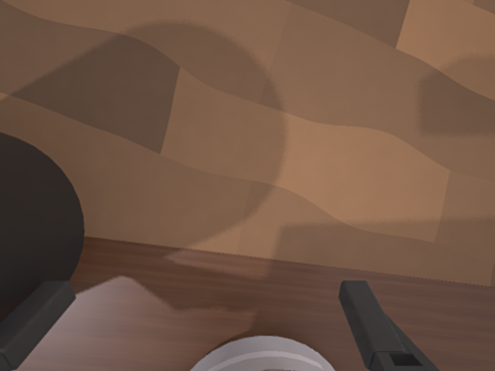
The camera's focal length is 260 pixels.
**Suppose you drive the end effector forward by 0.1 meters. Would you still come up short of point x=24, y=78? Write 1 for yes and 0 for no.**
0

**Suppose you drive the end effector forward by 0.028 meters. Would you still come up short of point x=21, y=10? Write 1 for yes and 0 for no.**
1

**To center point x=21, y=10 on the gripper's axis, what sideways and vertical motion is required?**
0.080 meters to the left, 0.093 meters up

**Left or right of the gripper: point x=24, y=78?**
left

